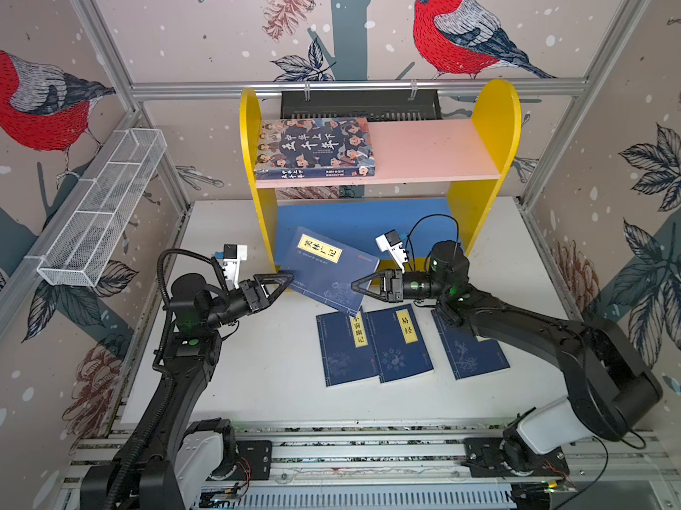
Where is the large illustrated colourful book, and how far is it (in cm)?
(298, 148), 73.0 cm
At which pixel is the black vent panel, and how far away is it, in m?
(411, 106), 0.953 m
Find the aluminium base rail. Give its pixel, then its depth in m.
(340, 455), 0.761 m
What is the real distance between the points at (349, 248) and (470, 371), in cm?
42.3
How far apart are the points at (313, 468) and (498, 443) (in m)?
0.389
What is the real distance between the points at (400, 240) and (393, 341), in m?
0.303
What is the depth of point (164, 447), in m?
0.438
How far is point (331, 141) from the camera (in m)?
0.743
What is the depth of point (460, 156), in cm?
76.0
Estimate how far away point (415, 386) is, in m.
0.842
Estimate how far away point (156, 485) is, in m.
0.393
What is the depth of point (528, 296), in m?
0.993
